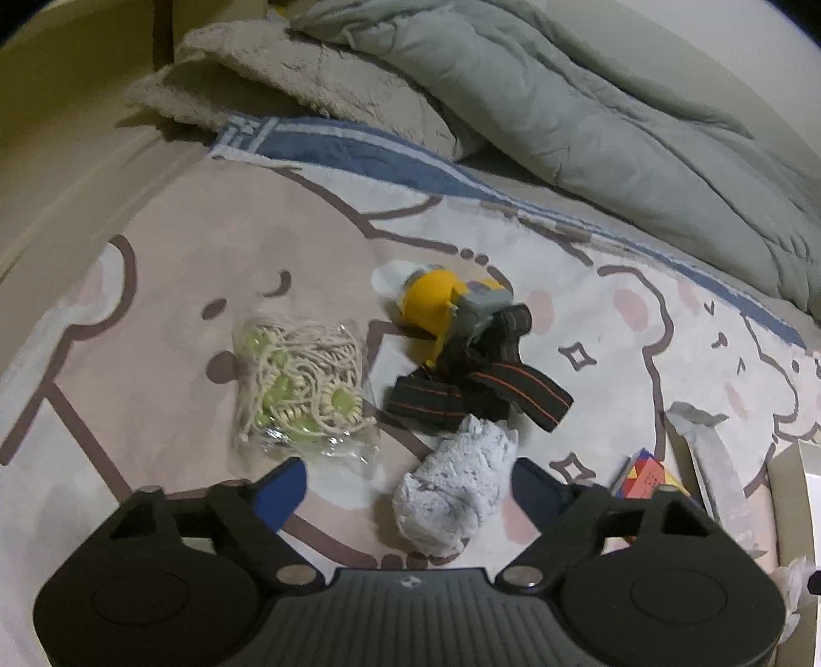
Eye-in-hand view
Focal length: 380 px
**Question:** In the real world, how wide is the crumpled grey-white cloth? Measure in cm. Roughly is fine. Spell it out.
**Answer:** five centimetres

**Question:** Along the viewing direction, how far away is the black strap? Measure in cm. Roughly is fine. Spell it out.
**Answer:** twenty-two centimetres

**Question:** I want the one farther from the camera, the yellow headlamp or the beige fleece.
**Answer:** the beige fleece

